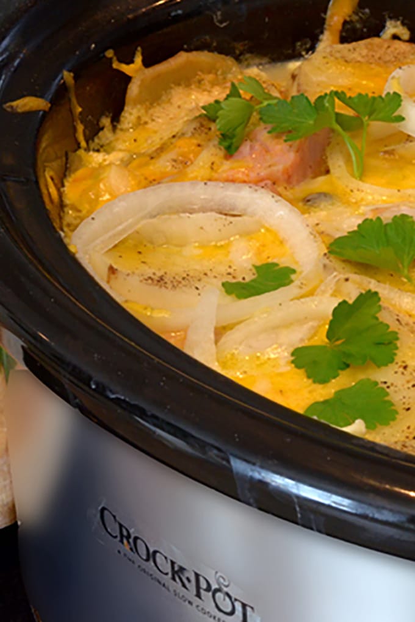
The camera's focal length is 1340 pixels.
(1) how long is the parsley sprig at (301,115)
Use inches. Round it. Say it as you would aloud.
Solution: Three inches
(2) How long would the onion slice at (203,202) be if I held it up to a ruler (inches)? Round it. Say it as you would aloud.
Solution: Three inches
